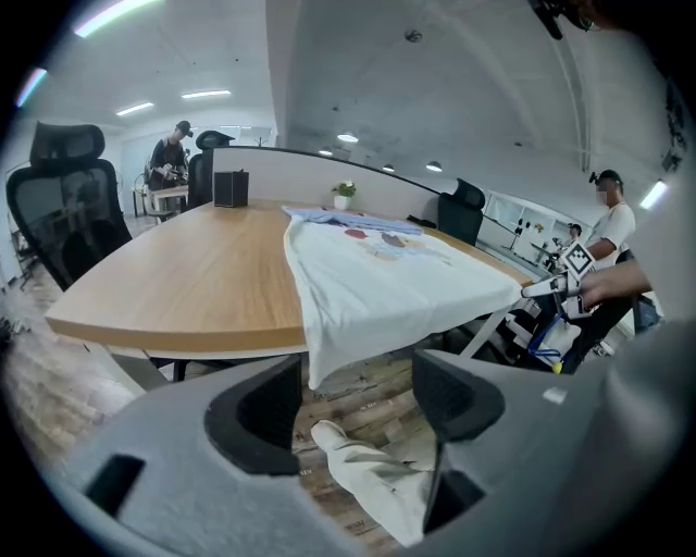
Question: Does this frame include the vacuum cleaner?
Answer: no

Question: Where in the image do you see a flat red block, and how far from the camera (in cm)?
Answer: This photo doesn't show any flat red block.

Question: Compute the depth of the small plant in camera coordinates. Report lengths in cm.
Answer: The small plant sits about 73 centimeters away.

